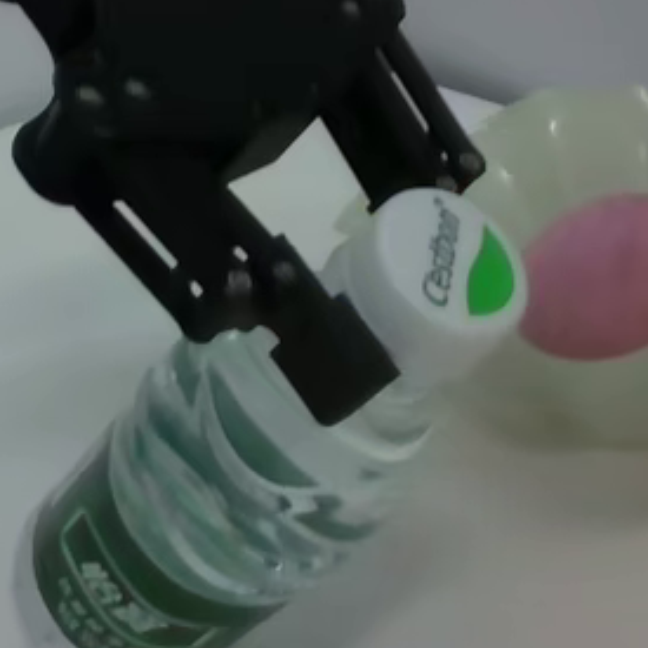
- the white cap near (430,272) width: 1.4 inches
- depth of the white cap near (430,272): 11.0 inches
